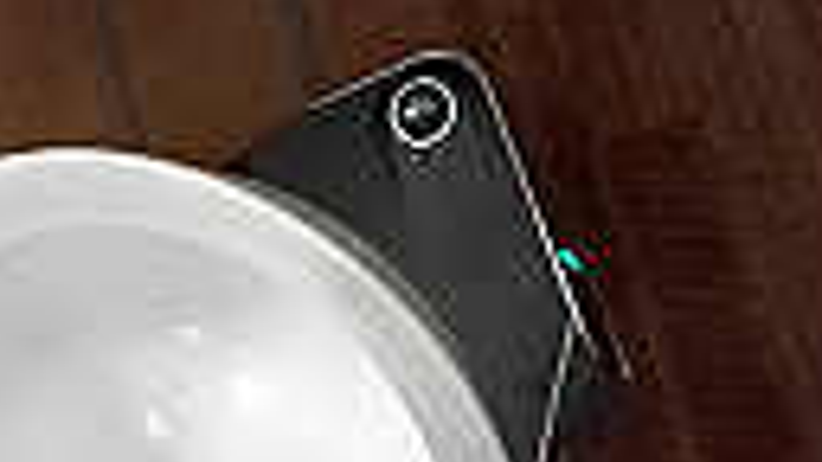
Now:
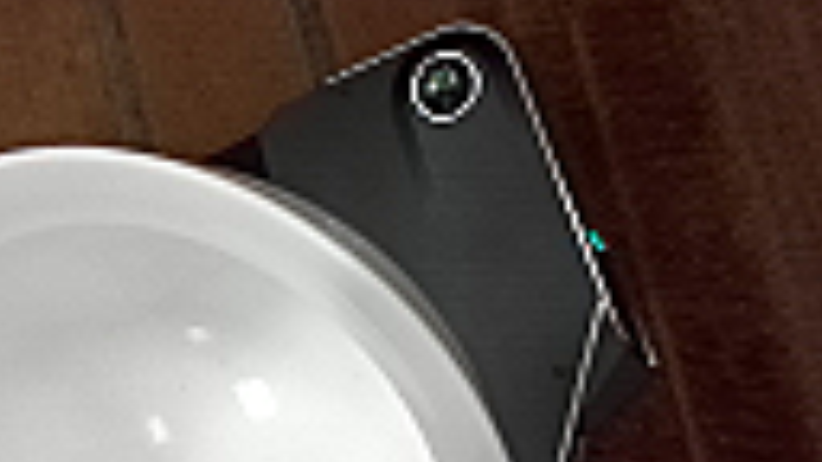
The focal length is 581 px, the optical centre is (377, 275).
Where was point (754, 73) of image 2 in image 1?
[780, 212]
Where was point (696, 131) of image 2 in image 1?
[722, 266]
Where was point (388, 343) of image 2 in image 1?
moved
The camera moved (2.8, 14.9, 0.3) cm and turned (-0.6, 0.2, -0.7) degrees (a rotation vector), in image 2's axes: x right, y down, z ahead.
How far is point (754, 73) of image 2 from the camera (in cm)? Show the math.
In image 1: (780, 212)
Lens distortion: small
With the camera's turn undone = (780, 212) rotated by (0.6, -0.2, 0.7) degrees = (778, 211)
Parallax in y = 211 − 73 = 138 px
Pixels from centre = 211 − 275 = -64 px
Depth = (focal length × move down − pixels from centre × move ahead) ÷ parallax = (581 × 14.9 − (-64) × 0.3) ÷ 138 = (8656.9 − (-19.2)) ÷ 138 = 8676.1 ÷ 138 = 62.9 cm
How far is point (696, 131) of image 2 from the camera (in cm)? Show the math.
In image 1: (722, 266)
Lens distortion: small
With the camera's turn undone = (722, 266) rotated by (0.6, -0.2, 0.7) degrees = (719, 264)
Parallax in y = 264 − 131 = 133 px
Pixels from centre = 264 − 275 = -11 px
Depth = (focal length × move down − pixels from centre × move ahead) ÷ parallax = (581 × 14.9 − (-11) × 0.3) ÷ 133 = (8656.9 − (-3.3)) ÷ 133 = 8660.2 ÷ 133 = 65.1 cm
